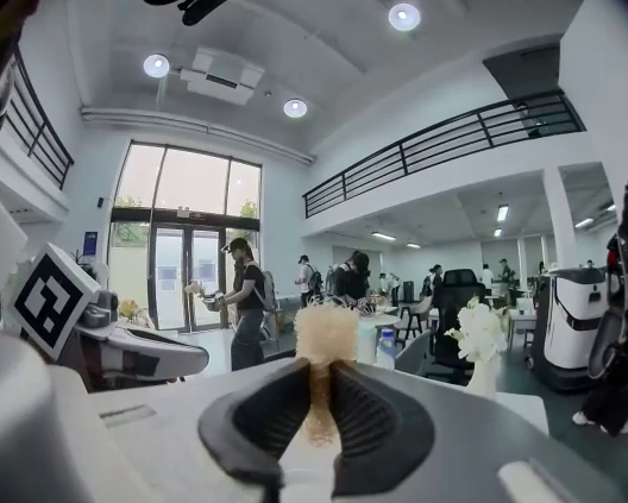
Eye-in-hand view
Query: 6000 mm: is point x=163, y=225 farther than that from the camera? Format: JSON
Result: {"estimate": false}
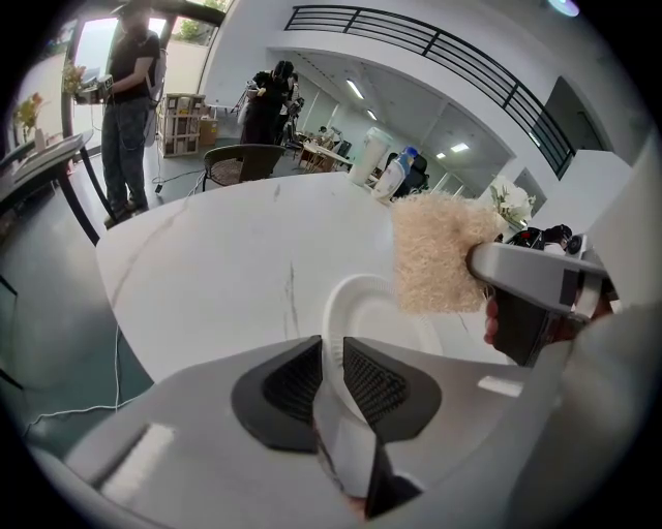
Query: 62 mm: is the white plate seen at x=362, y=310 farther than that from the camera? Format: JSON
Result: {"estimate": true}
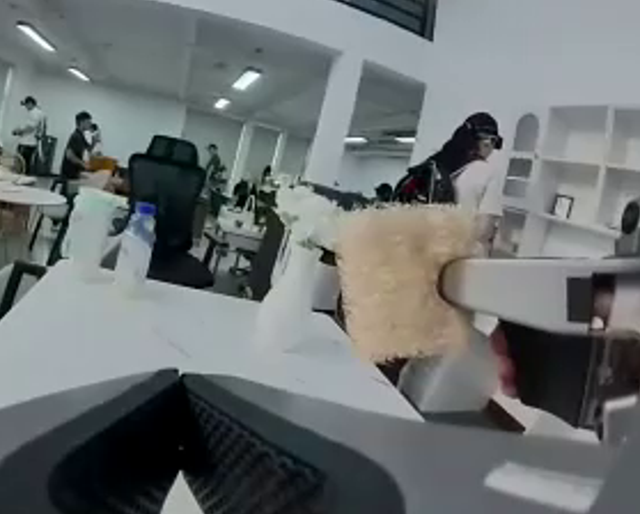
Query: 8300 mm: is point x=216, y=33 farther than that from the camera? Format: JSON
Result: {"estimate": false}
